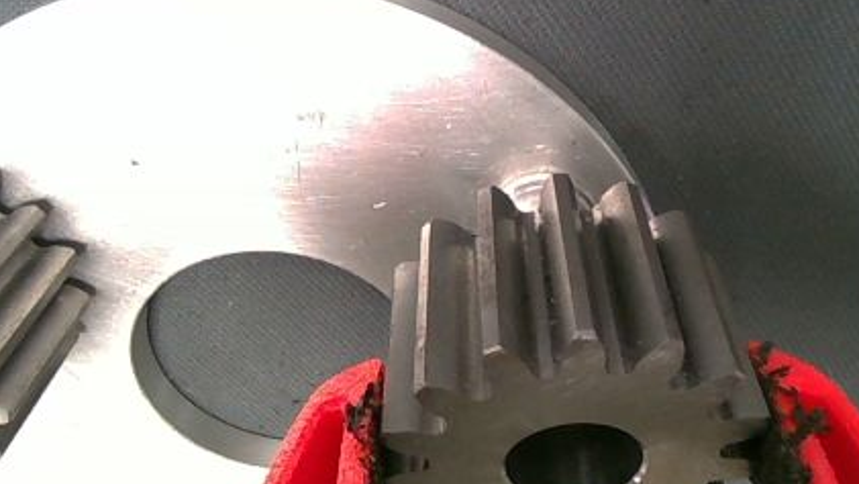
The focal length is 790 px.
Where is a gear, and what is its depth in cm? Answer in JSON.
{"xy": [576, 401], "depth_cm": 7.9}
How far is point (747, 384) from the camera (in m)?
0.082
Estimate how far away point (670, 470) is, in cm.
8.7
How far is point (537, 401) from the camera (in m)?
0.078
